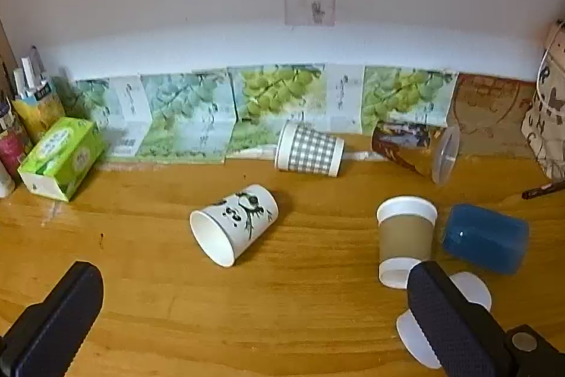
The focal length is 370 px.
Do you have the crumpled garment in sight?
No.

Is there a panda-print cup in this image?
Yes.

